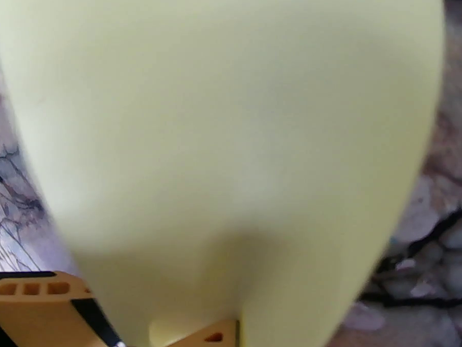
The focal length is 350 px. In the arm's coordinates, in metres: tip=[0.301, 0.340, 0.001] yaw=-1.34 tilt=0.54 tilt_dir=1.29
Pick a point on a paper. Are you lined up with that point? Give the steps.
Paper: at (224, 83)
Where the gripper would land: (252, 307)
Gap right in the image ~ -0.007 m
Gap up in the image ~ 0.062 m
Image right, in the arm's axes = (cos(yaw), sin(yaw)) = (cos(-1.34), sin(-1.34)) = (0.229, -0.973)
Image up, in the arm's axes = (-sin(yaw), cos(yaw)) = (0.973, 0.229)
Move = gap right * image right + gap up * image up = -0.007 * (0.229, -0.973) + 0.062 * (0.973, 0.229) = (0.059, 0.021) m
Target = tip + move = (0.301, 0.340) + (0.059, 0.021) = (0.360, 0.361) m
Distance to move = sqrt(0.059**2 + 0.021**2) = 0.063 m
Lined up (within 0.02 m)? 0.063 >= 0.02, so no
